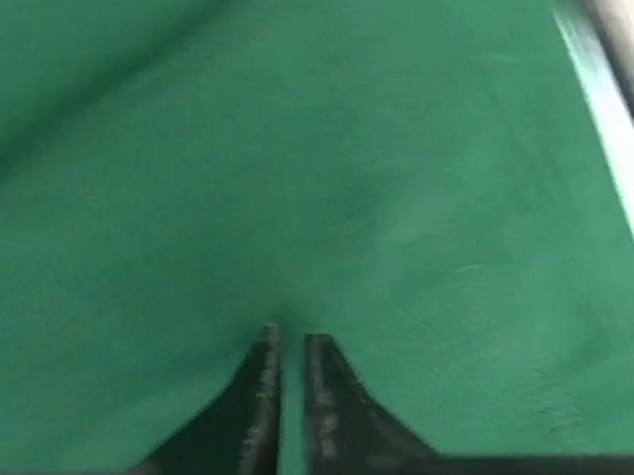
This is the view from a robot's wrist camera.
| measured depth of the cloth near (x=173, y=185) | 14.0 cm. |
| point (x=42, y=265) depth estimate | 14.2 cm. |
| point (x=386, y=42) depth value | 13.6 cm. |
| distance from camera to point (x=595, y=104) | 14.8 cm. |
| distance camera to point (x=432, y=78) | 14.0 cm. |
